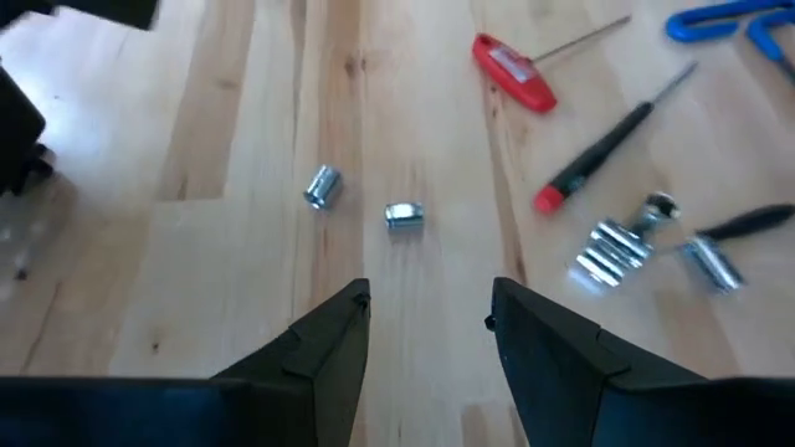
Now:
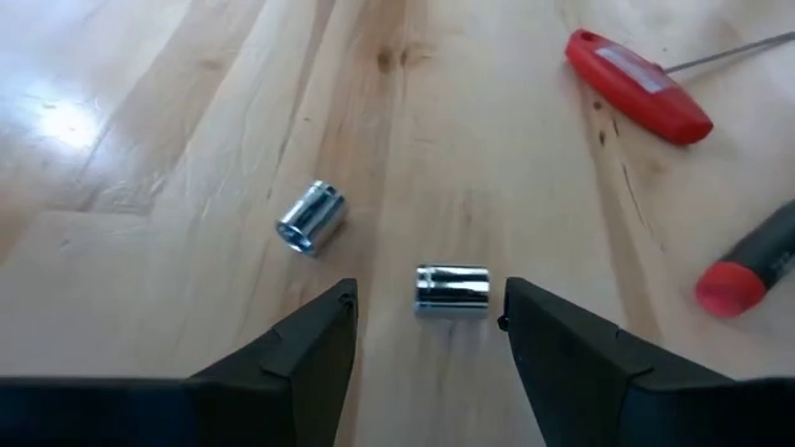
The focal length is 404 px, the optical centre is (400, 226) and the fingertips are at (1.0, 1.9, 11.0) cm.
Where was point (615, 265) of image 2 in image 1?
[496, 193]
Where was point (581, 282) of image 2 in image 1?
[478, 205]
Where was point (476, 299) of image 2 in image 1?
[419, 220]
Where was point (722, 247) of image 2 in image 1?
[552, 176]
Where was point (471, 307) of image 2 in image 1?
[417, 224]
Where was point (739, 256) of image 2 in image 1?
[554, 182]
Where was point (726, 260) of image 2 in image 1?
[548, 185]
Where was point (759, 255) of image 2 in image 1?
[564, 180]
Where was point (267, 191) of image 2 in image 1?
[291, 172]
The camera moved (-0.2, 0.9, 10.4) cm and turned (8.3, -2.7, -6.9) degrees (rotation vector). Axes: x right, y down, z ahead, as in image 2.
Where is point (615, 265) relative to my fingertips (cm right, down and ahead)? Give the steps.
Match in image 1: (496, 193)
Lens distortion: small
Corrected for the turn = (496, 193) rotated by (-8.3, 2.7, 6.9) degrees = (516, 265)
Disparity in x = 516 - 615 = -99 px
Pixels from centre = 516 - 400 = 116 px
Depth = (focal length * move right - pixels from centre * move ahead) / disparity = (404 * (-0.2) - 116 * 10.4) / (-99) = (-80.8 - 1206.4) / (-99) = -1287.2 / (-99) = 13.0 cm
Right of the camera = (x - centre x) * depth / focal length = (615 - 400) * 13.0 / 404 = 6.9 cm
Down from the camera = (y - centre y) * depth / focal length = (265 - 226) * 13.0 / 404 = 1.3 cm
From the fingertips = (right, down, depth) - fingertips = (6.9, 1.3, 13.0) - (1.0, 1.9, 11.0) = (5.9, -0.6, 2.0) cm
If I closed now, would that point be between the fingertips? no
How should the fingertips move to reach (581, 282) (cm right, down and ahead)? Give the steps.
Match in image 1: (478, 205)
Lens distortion: small
Corrected for the turn = (478, 205) rotated by (-8.3, 2.7, 6.9) degrees = (497, 274)
Disparity in x = 497 - 581 = -84 px
Pixels from centre = 497 - 400 = 97 px
Depth = (focal length * move right - pixels from centre * move ahead) / disparity = (404 * (-0.2) - 97 * 10.4) / (-84) = (-80.8 - 1008.8) / (-84) = -1089.6 / (-84) = 13.0 cm
Right of the camera = (x - centre x) * depth / focal length = (581 - 400) * 13.0 / 404 = 5.8 cm
Down from the camera = (y - centre y) * depth / focal length = (282 - 226) * 13.0 / 404 = 1.8 cm
From the fingertips = (right, down, depth) - fingertips = (5.8, 1.8, 13.0) - (1.0, 1.9, 11.0) = (4.8, -0.1, 2.0) cm
If I closed now, would that point be between the fingertips? no
